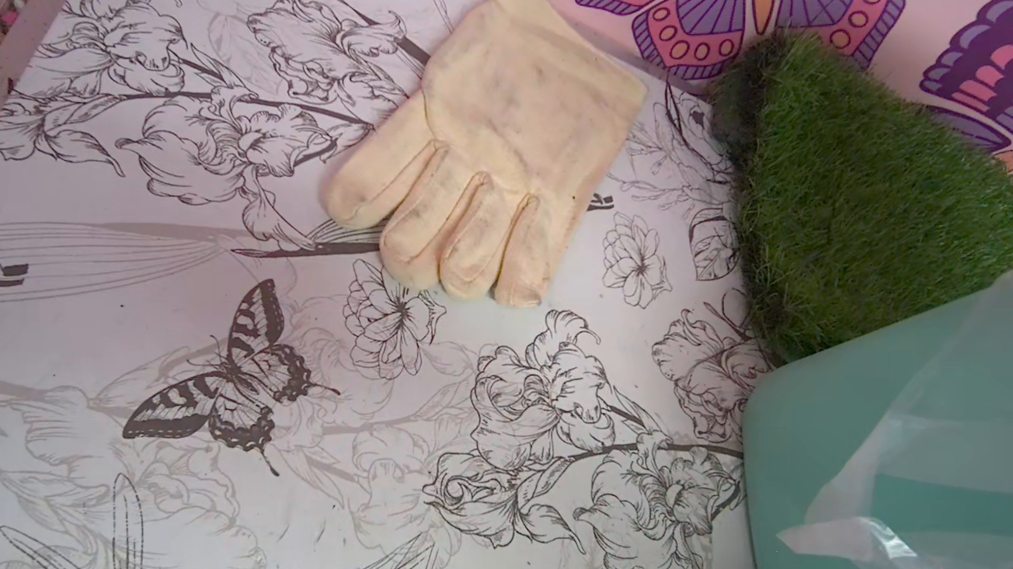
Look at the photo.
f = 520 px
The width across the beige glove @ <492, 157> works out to 5 in.
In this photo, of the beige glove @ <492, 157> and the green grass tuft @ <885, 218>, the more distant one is the green grass tuft.
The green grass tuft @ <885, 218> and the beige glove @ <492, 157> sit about 13 in from each other.
